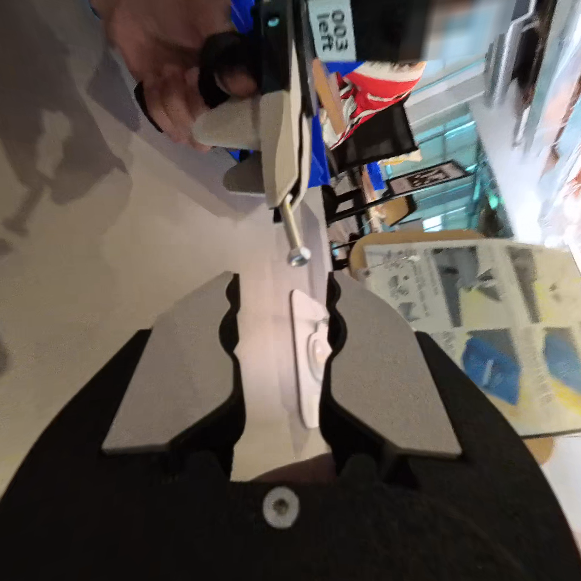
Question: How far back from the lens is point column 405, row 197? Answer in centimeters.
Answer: 284 cm.

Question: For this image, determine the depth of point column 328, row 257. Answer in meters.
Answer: Estimated at 0.80 m.

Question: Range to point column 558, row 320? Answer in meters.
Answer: That's 0.47 m.

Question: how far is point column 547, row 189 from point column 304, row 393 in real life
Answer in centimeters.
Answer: About 561 cm apart.

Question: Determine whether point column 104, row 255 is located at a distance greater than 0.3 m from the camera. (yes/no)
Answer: No

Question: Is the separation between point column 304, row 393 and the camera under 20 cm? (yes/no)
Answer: No

